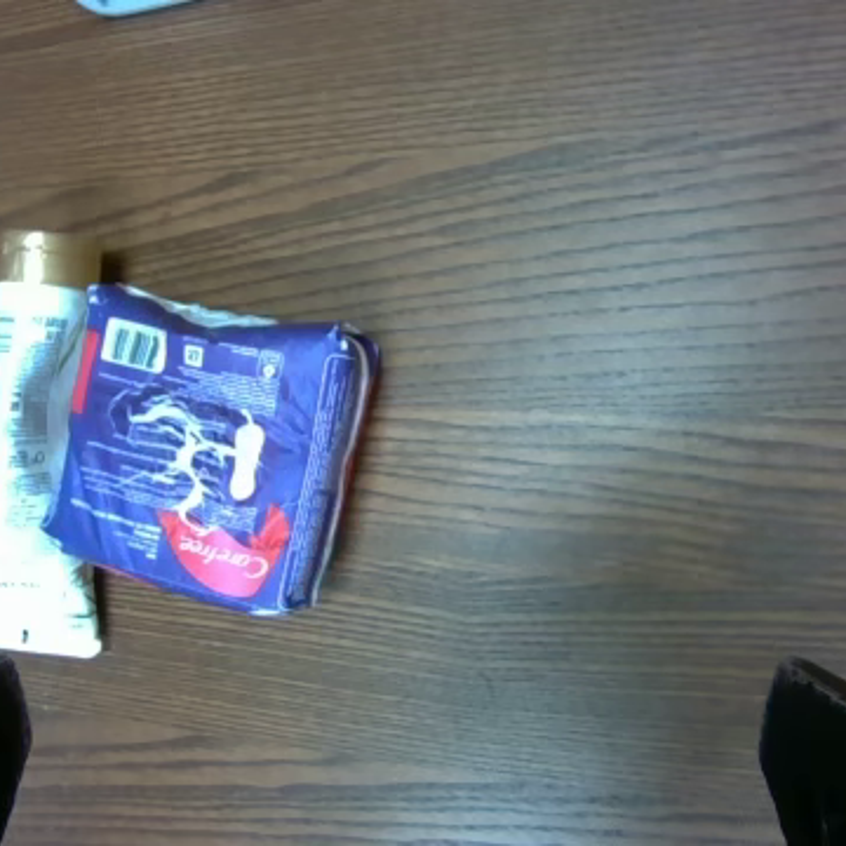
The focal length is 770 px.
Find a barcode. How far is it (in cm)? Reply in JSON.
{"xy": [132, 344], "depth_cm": 33.5}
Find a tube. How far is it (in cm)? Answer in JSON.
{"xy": [24, 607], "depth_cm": 37.9}
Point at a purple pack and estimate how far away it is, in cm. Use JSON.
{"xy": [222, 398], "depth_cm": 32.1}
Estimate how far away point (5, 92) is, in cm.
43.1
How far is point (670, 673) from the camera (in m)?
0.32
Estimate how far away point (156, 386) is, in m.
0.33
